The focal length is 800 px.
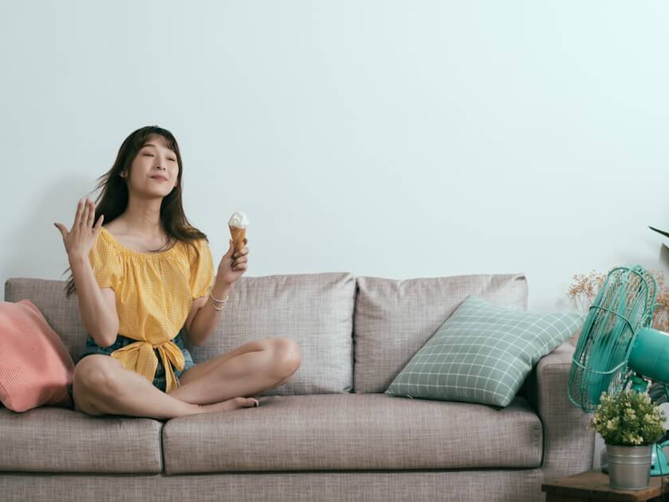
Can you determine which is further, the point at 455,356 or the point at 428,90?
the point at 428,90

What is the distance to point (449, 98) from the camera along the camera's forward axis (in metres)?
3.20

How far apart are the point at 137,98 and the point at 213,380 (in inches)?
53.0

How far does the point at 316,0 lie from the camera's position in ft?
10.6

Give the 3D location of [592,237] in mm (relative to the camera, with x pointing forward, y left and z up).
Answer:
(3161, -1026, 56)

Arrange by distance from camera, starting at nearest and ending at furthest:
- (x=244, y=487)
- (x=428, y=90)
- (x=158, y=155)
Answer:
(x=244, y=487)
(x=158, y=155)
(x=428, y=90)

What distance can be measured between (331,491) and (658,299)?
1589 millimetres

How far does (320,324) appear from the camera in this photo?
281 cm

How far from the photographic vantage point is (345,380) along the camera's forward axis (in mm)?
2779

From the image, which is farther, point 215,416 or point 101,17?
point 101,17

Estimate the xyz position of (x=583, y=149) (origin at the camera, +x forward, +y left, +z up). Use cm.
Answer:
(317, -100, 41)

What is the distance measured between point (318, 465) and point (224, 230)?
4.09 ft

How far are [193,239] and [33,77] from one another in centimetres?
111

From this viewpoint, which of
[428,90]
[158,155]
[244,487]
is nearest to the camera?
[244,487]

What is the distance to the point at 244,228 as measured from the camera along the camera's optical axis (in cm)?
244

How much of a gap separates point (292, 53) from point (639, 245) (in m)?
1.59

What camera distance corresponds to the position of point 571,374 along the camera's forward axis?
2.16 metres

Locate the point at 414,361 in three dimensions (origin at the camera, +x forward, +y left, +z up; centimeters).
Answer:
(260, -26, -36)

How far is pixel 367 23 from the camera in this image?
3.21 metres

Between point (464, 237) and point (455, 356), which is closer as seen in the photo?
point (455, 356)

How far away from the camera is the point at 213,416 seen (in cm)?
233

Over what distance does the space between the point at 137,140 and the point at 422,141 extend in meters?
1.13

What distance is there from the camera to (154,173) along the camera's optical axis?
2684mm
